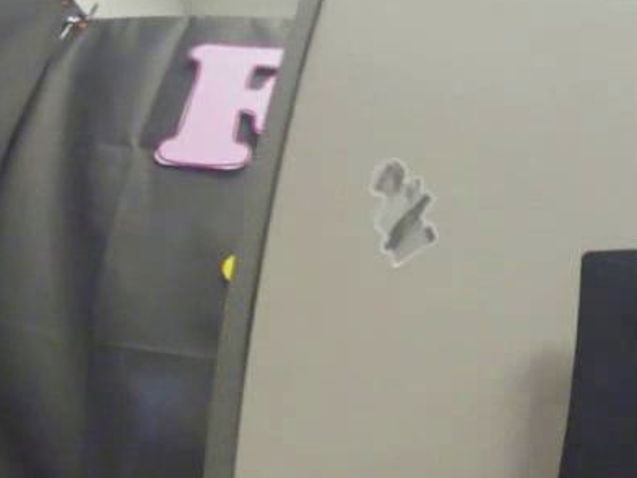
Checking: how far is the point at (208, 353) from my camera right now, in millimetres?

approximately 867 millimetres

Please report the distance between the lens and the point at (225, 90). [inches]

approximately 41 inches

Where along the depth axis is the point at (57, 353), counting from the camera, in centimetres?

approximately 83 centimetres

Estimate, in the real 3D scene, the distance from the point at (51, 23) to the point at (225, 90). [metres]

approximately 0.50 metres

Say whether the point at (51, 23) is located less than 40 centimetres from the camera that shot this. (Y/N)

N

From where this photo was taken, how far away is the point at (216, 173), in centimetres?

approximately 99 centimetres

